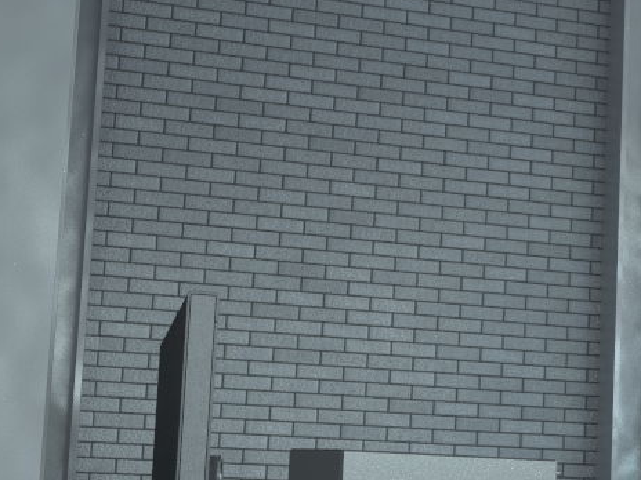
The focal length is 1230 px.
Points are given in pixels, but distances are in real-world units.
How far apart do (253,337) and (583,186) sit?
194 cm

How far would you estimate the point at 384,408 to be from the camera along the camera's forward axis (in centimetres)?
608

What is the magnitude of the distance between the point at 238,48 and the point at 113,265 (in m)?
1.25

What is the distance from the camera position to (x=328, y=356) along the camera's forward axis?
6.08 metres

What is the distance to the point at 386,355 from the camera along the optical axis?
613cm

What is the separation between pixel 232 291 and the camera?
6054mm

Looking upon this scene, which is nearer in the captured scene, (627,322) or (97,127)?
(97,127)

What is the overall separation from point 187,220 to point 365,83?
116 centimetres

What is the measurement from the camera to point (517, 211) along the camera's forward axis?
638 centimetres

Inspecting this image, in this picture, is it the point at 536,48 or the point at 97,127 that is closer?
the point at 97,127

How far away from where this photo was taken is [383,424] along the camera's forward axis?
6.07 meters

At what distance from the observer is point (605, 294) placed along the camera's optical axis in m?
6.22

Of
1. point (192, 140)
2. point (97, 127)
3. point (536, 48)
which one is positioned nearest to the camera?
point (97, 127)

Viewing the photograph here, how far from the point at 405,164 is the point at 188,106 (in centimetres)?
111

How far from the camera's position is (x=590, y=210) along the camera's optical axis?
21.2 feet

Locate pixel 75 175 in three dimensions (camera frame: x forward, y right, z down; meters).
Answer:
(5.81, -1.11, -0.29)

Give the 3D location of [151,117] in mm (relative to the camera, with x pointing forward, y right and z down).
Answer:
(6134, -811, -585)

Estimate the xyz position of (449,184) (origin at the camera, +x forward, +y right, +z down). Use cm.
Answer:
(634, 67, -29)

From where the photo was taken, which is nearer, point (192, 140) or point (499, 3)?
point (192, 140)

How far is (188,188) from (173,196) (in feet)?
0.28

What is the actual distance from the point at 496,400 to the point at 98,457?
1.98 metres

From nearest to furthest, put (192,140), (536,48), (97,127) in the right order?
(97,127), (192,140), (536,48)

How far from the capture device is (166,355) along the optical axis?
3683 millimetres
